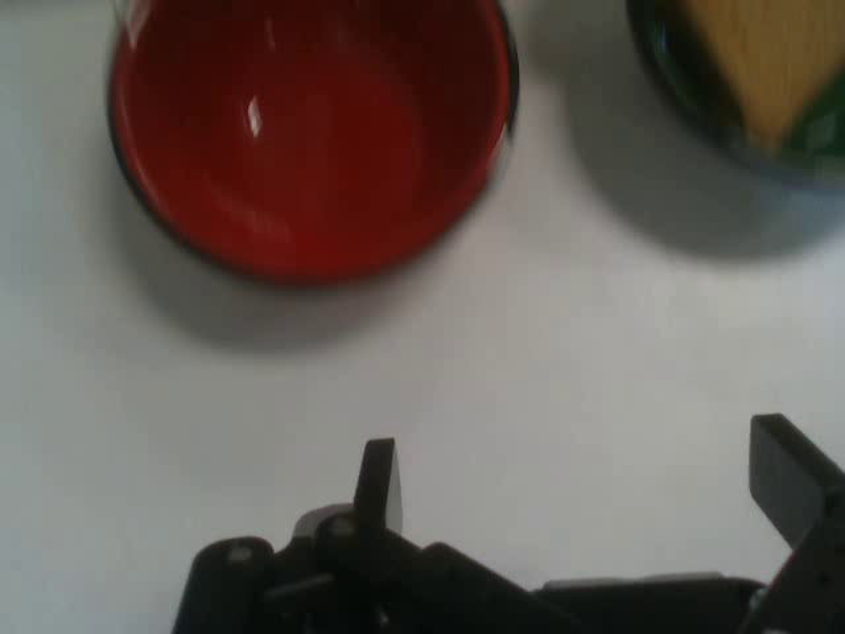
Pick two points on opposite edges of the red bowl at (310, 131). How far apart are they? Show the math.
Real size: about 14.0 cm
Opposite edges: (114, 142), (501, 142)
Apparent size = 501 - 114 = 387 px
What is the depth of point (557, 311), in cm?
33.7
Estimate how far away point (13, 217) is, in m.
0.341
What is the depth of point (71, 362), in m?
0.328
